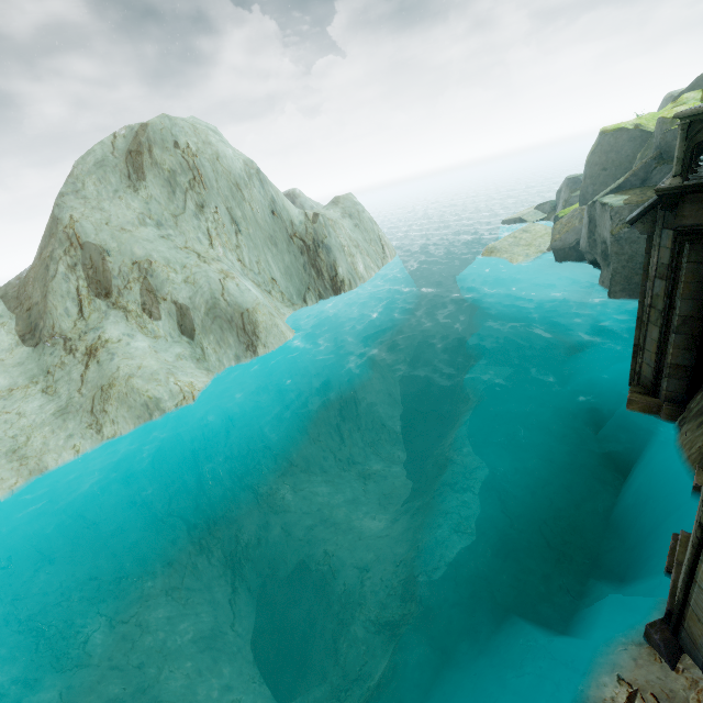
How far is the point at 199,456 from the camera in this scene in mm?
15625

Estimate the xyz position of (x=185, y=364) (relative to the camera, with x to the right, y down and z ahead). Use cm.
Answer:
(-832, 63, 1758)

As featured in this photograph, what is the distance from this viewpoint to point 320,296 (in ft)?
85.5

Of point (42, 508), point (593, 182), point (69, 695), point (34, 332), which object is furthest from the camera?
point (593, 182)

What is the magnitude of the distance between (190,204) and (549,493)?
23.9 metres

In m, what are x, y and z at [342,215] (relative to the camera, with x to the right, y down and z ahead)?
(-0.80, -11.65, 30.19)

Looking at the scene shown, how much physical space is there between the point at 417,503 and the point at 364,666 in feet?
19.7

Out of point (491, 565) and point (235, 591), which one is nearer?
point (491, 565)

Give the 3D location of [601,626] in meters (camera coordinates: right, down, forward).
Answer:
(4.26, 4.69, 6.00)

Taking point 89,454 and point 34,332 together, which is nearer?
point 89,454

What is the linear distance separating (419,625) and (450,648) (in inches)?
45.4

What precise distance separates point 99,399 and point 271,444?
25.2 feet

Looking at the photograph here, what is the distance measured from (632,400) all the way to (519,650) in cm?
673

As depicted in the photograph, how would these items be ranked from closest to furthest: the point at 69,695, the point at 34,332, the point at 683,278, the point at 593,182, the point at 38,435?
the point at 683,278
the point at 69,695
the point at 38,435
the point at 34,332
the point at 593,182

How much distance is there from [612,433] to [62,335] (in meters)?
24.5

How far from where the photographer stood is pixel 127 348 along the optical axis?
1681 cm

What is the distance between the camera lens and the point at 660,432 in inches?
378

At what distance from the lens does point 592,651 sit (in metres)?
5.60

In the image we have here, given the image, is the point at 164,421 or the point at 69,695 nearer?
the point at 69,695

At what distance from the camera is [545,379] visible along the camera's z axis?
1788 cm

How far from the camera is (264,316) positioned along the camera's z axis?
64.7 feet

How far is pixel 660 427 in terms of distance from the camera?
9.88 metres

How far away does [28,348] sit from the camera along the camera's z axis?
17.2 m
